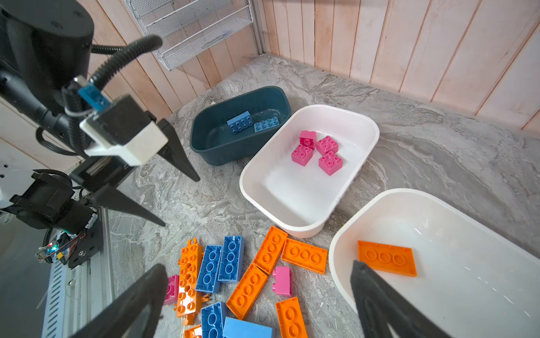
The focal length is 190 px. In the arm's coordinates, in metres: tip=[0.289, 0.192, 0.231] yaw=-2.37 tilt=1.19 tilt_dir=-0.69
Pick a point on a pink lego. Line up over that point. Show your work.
Pink lego: pixel (282, 288)
Going straight down, the gripper lands at: (297, 313)
Offset right in the image ≈ -0.014 m
Offset up in the image ≈ 0.024 m
Image right, in the arm's axes = (cos(yaw), sin(yaw)) = (cos(-2.37), sin(-2.37)) = (-0.717, -0.697)
Image up, in the arm's axes = (-sin(yaw), cos(yaw)) = (0.697, -0.717)
Move = offset right * image right + offset up * image up = -0.014 * (-0.717, -0.697) + 0.024 * (0.697, -0.717) = (0.027, -0.007) m
Target = tip + move = (0.289, 0.192) + (0.027, -0.007) = (0.316, 0.185) m
Distance to move = sqrt(0.027^2 + (-0.007)^2) = 0.028 m
Lined up before the move (within 0.02 m)? 0.028 >= 0.02, so no
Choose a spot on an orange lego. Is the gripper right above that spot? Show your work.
Orange lego: pixel (389, 258)
Going straight down, the gripper lands at: (297, 313)
Offset right in the image ≈ 0.130 m
Offset up in the image ≈ 0.051 m
Image right, in the arm's axes = (cos(yaw), sin(yaw)) = (cos(-2.37), sin(-2.37)) = (-0.717, -0.697)
Image up, in the arm's axes = (-sin(yaw), cos(yaw)) = (0.697, -0.717)
Move = offset right * image right + offset up * image up = 0.130 * (-0.717, -0.697) + 0.051 * (0.697, -0.717) = (-0.058, -0.127) m
Target = tip + move = (0.289, 0.192) + (-0.058, -0.127) = (0.231, 0.065) m
Distance to move = sqrt((-0.058)^2 + (-0.127)^2) = 0.140 m
Lined up (within 0.02 m)? 0.140 >= 0.02, so no
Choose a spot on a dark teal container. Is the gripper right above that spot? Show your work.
Dark teal container: pixel (220, 147)
Going straight down, the gripper lands at: (297, 313)
Offset right in the image ≈ -0.119 m
Offset up in the image ≈ 0.268 m
Image right, in the arm's axes = (cos(yaw), sin(yaw)) = (cos(-2.37), sin(-2.37)) = (-0.717, -0.697)
Image up, in the arm's axes = (-sin(yaw), cos(yaw)) = (0.697, -0.717)
Move = offset right * image right + offset up * image up = -0.119 * (-0.717, -0.697) + 0.268 * (0.697, -0.717) = (0.272, -0.109) m
Target = tip + move = (0.289, 0.192) + (0.272, -0.109) = (0.561, 0.083) m
Distance to move = sqrt(0.272^2 + (-0.109)^2) = 0.293 m
Lined up (within 0.02 m)? 0.293 >= 0.02, so no
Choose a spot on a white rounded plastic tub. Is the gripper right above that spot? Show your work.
White rounded plastic tub: pixel (295, 194)
Going straight down, the gripper lands at: (297, 313)
Offset right in the image ≈ 0.021 m
Offset up in the image ≈ 0.172 m
Image right, in the arm's axes = (cos(yaw), sin(yaw)) = (cos(-2.37), sin(-2.37)) = (-0.717, -0.697)
Image up, in the arm's axes = (-sin(yaw), cos(yaw)) = (0.697, -0.717)
Move = offset right * image right + offset up * image up = 0.021 * (-0.717, -0.697) + 0.172 * (0.697, -0.717) = (0.105, -0.138) m
Target = tip + move = (0.289, 0.192) + (0.105, -0.138) = (0.394, 0.054) m
Distance to move = sqrt(0.105^2 + (-0.138)^2) = 0.173 m
Lined up (within 0.02 m)? 0.173 >= 0.02, so no
